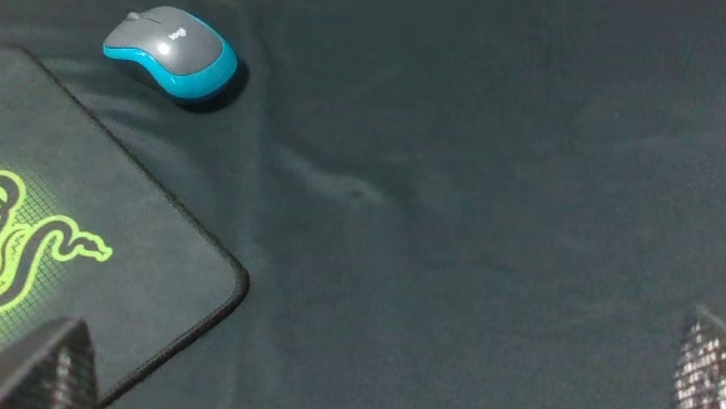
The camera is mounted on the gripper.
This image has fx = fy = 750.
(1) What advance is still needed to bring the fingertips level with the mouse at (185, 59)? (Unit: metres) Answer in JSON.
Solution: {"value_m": 0.358}
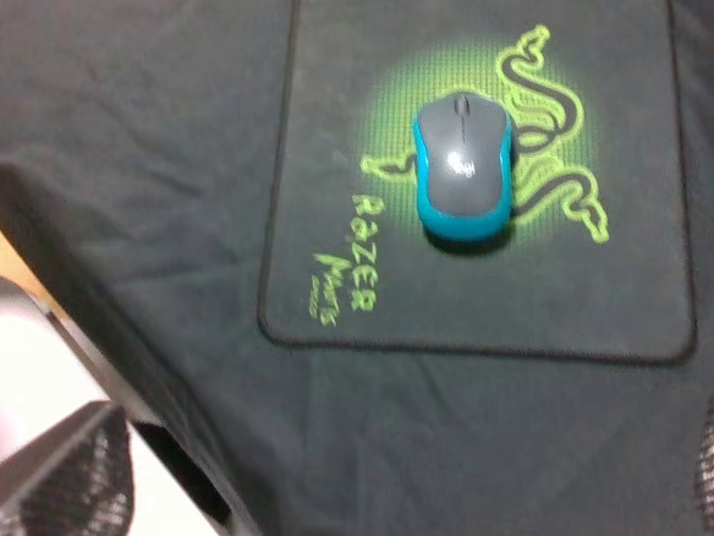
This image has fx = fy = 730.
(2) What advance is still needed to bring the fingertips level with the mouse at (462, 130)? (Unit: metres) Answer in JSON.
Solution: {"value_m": 0.320}
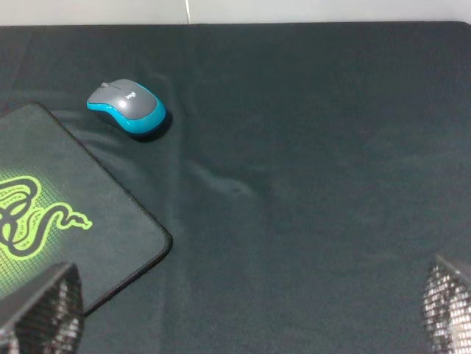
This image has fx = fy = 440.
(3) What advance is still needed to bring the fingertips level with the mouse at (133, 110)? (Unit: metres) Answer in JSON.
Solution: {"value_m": 0.358}
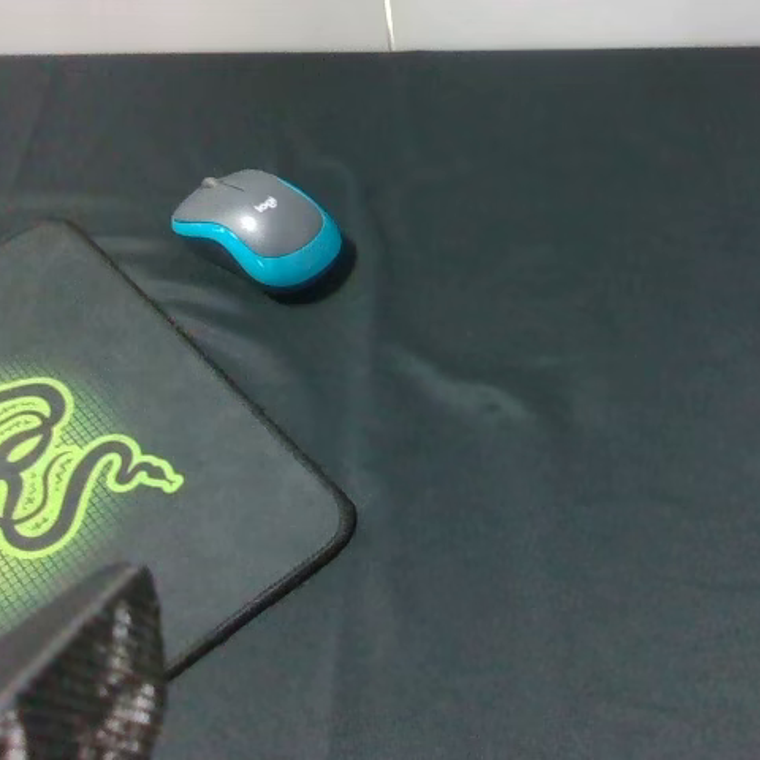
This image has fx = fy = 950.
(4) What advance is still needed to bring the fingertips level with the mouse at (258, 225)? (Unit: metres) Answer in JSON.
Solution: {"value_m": 0.360}
